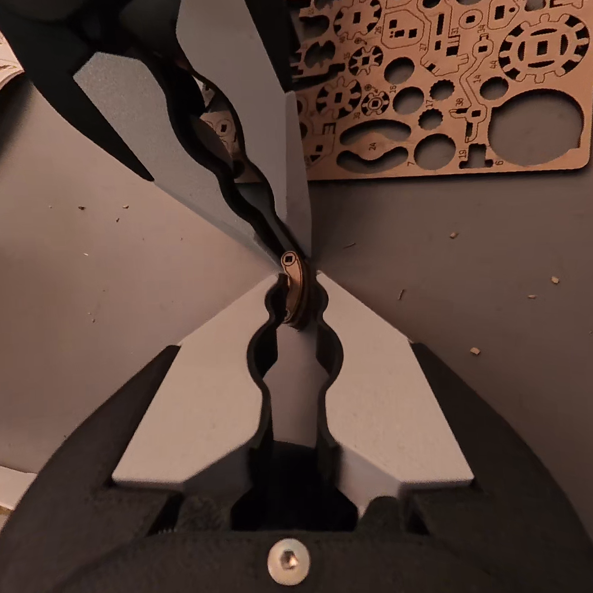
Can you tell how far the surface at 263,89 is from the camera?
0.127m
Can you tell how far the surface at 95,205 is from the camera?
0.235m
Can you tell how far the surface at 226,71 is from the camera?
0.125m
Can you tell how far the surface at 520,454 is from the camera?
0.067m
